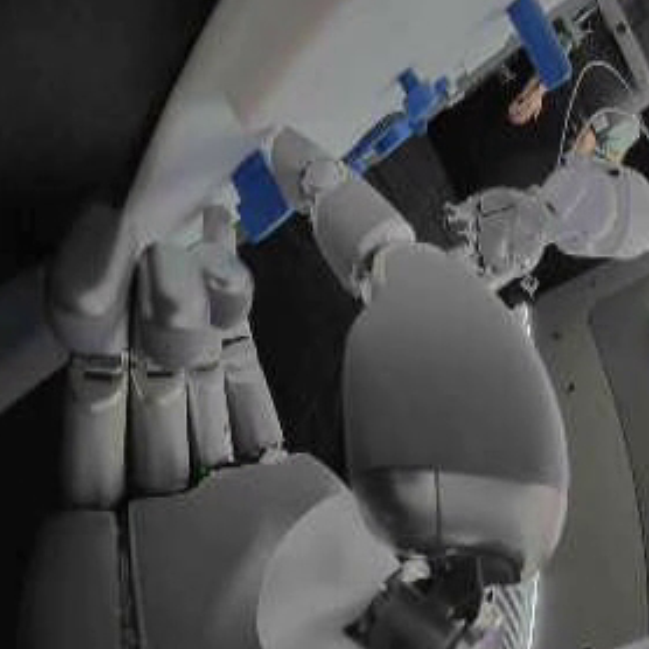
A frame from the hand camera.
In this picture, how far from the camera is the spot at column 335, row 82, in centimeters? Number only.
7.3

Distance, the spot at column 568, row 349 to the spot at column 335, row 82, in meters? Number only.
3.148

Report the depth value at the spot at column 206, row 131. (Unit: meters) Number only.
0.081

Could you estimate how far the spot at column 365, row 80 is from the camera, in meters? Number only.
0.086

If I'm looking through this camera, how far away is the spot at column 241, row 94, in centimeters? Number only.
5.8

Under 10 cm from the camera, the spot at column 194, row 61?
Yes.

